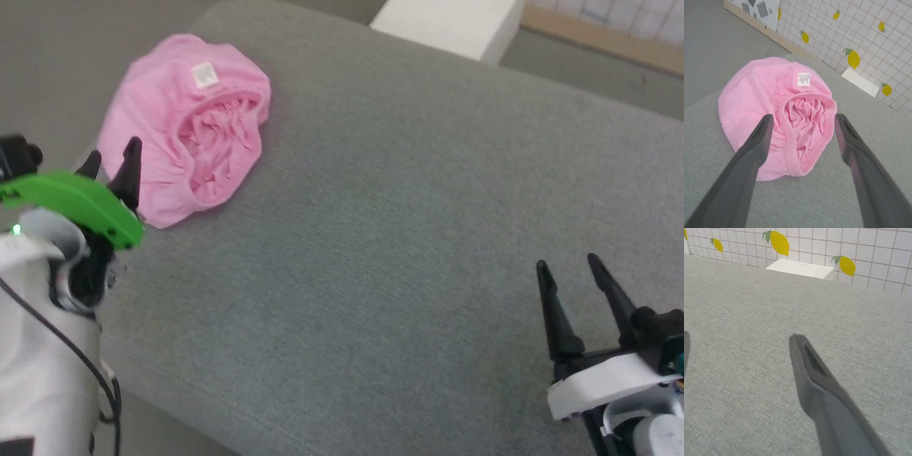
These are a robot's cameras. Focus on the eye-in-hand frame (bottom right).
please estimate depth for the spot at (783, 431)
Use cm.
18.1 cm
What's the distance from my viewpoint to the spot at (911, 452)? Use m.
0.178 m
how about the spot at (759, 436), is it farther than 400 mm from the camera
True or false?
False
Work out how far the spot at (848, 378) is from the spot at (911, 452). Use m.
0.061 m
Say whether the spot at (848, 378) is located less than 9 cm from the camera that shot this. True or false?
False
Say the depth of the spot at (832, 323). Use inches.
10.8 in
